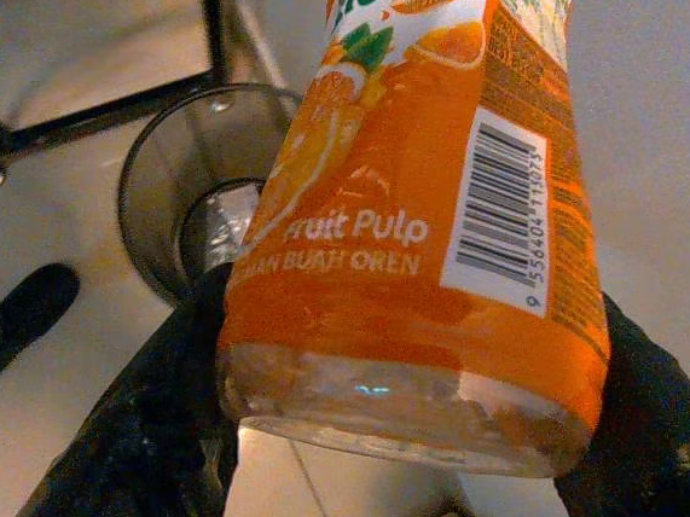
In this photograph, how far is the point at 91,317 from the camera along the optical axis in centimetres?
64.5

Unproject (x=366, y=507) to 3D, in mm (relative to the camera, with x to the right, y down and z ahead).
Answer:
(30, 339, 673)

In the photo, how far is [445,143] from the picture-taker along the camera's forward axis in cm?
6.6

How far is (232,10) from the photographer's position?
25.31 inches

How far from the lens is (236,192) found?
2.213ft

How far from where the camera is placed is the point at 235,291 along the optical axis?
70mm

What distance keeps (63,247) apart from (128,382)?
0.682 meters

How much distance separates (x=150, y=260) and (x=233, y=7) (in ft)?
1.162

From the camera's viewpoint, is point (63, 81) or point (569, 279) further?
point (63, 81)

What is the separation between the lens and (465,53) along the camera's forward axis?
75 mm

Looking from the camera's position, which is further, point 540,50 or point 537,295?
point 540,50

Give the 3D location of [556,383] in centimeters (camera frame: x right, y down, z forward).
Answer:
(2.6, 1.5, 5.9)

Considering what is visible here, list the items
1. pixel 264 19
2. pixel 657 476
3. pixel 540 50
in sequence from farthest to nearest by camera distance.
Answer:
pixel 264 19 > pixel 540 50 > pixel 657 476

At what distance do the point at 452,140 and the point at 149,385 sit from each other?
5.1cm

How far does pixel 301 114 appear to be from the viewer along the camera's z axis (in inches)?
3.25

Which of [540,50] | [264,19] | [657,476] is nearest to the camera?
[657,476]

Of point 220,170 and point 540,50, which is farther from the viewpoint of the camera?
point 220,170

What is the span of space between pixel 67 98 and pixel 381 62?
0.692 m

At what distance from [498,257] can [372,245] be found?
16mm

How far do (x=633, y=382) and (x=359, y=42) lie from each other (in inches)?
2.61

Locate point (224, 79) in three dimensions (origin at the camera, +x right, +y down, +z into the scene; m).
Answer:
(-0.173, -0.257, 0.700)

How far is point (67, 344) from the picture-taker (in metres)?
0.636

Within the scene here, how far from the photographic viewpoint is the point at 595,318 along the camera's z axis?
66 mm
